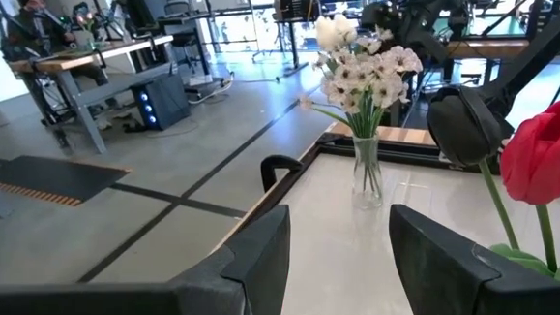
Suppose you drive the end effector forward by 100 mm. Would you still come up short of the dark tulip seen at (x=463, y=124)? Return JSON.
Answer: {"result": false}
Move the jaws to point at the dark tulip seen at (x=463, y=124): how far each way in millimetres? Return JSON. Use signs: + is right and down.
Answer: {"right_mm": 77, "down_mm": -17}
